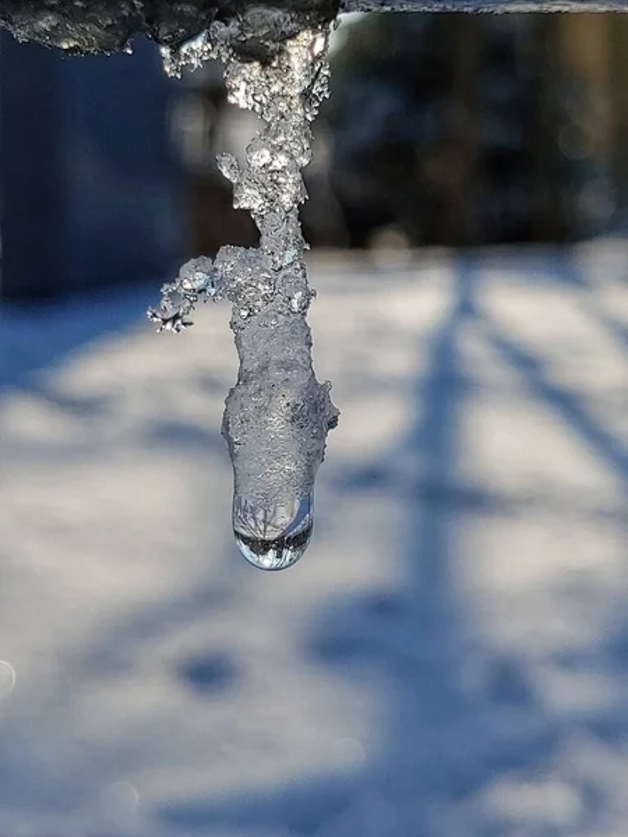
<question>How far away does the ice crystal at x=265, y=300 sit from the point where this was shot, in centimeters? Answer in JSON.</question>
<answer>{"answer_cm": 10.0}</answer>
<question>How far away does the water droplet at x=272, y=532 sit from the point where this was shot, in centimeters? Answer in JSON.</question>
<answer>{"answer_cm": 10.7}</answer>
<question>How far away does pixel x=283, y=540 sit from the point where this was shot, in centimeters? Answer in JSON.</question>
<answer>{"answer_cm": 10.8}</answer>
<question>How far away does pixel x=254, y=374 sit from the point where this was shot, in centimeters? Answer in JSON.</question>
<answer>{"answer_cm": 10.3}</answer>
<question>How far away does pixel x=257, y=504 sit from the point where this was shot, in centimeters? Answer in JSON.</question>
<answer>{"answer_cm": 10.7}</answer>
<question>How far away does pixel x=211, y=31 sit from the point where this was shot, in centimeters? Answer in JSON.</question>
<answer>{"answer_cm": 9.1}</answer>
